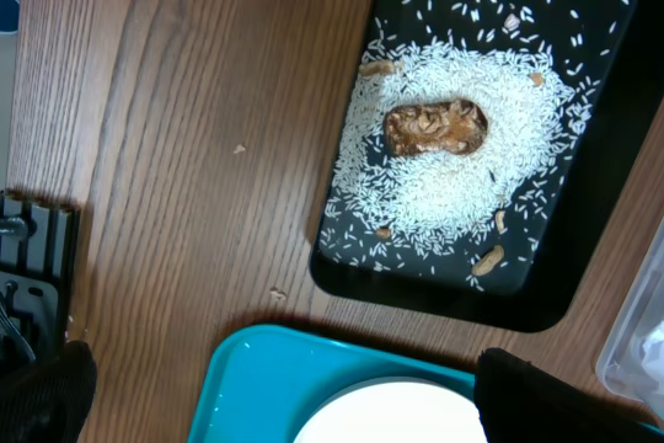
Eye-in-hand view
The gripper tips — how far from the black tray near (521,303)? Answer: ~11.2 in.
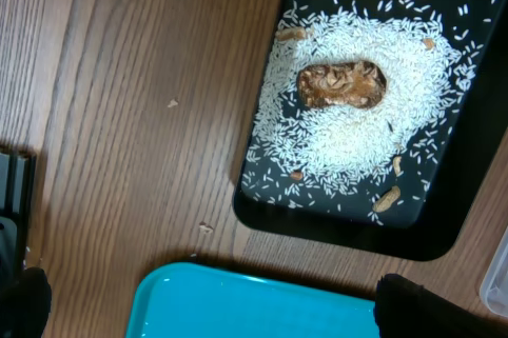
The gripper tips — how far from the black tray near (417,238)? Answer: ~11.1 in.
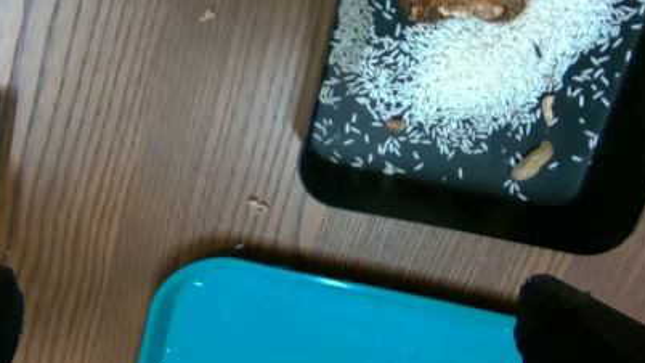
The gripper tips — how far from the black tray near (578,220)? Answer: ~11.1 in.
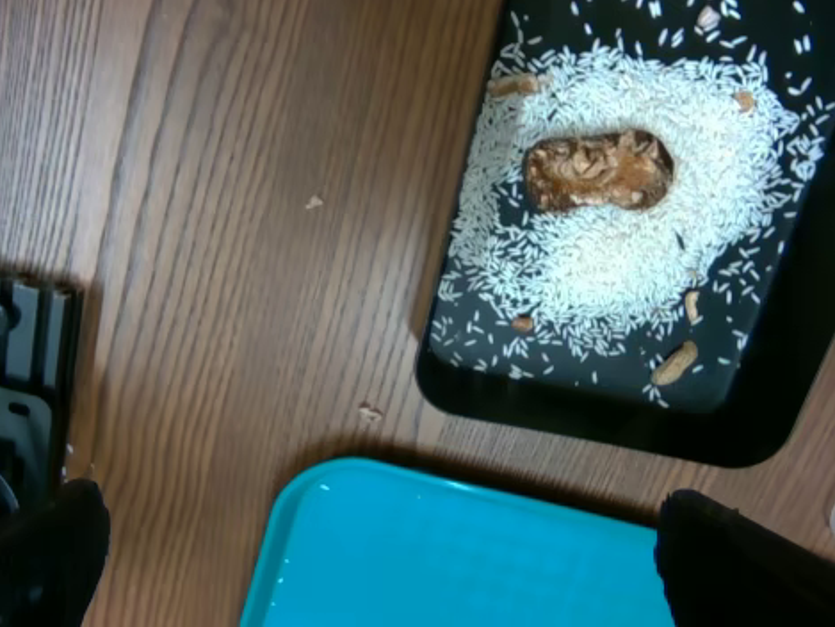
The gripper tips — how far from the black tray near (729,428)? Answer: ~11.1 in.
